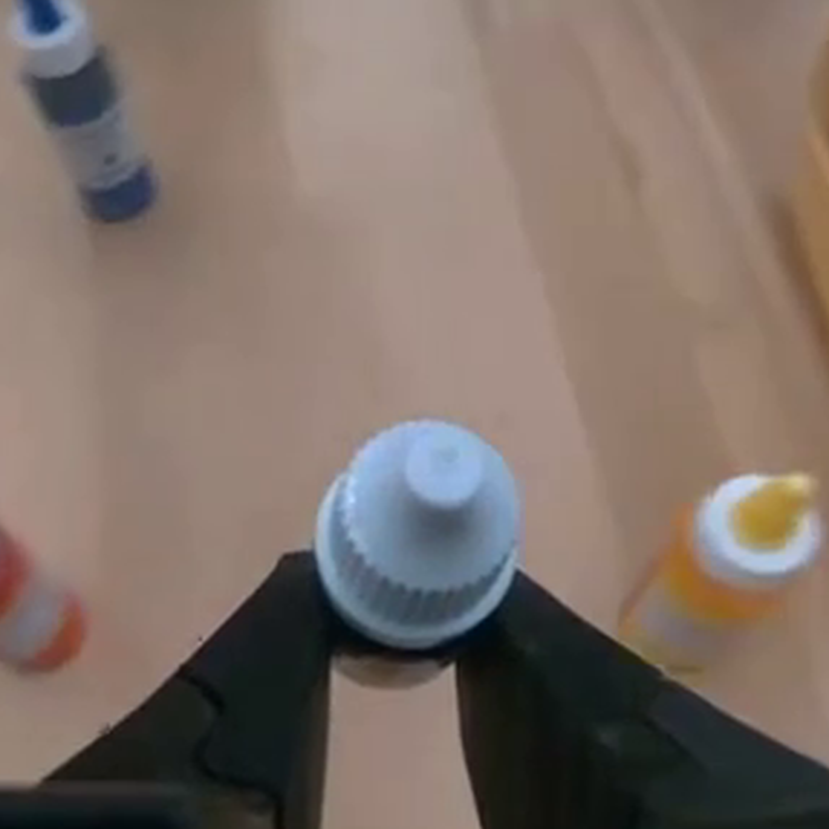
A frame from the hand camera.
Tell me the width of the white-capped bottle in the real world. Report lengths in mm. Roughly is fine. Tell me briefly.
17 mm, roughly.

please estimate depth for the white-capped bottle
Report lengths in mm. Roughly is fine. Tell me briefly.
I'd estimate 74 mm.

